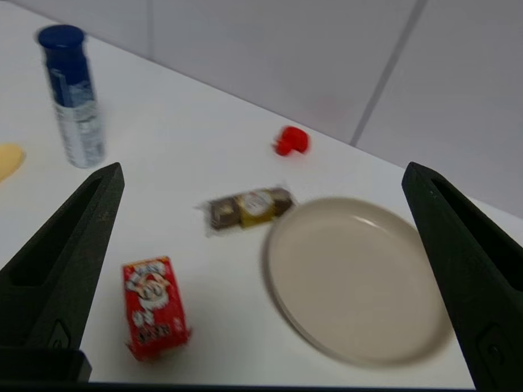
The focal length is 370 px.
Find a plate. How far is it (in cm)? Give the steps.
Pixel: (356, 278)
Opposite edges: (321, 198), (380, 366)
Size in the image = sqrt((380 - 321)**2 + (366 - 198)**2) = 178 px
True size ~ 19.9 cm
Distance = focal length * true size / size in the image = 370 * 19.9 / 178 = 41.4 cm
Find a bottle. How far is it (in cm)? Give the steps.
Pixel: (71, 96)
Opposite edges: (53, 101), (94, 91)
Size in the image = sqrt((94 - 53)**2 + (101 - 91)**2) = 42 px
True size ~ 4.6 cm
Distance = focal length * true size / size in the image = 370 * 4.6 / 42 = 40.5 cm
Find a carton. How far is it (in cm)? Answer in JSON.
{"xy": [153, 306], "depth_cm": 35.0}
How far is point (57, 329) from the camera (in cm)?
7.9
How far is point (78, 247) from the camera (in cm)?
8.9
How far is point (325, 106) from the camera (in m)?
0.59
